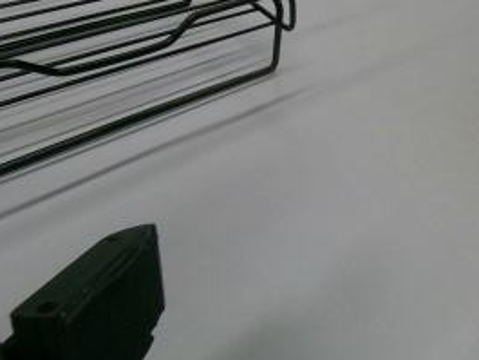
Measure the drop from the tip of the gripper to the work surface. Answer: The drop is 1.9 inches.
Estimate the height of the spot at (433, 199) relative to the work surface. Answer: Its height is 0.0 inches.
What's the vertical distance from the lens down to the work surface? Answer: The camera is at 5.6 inches.
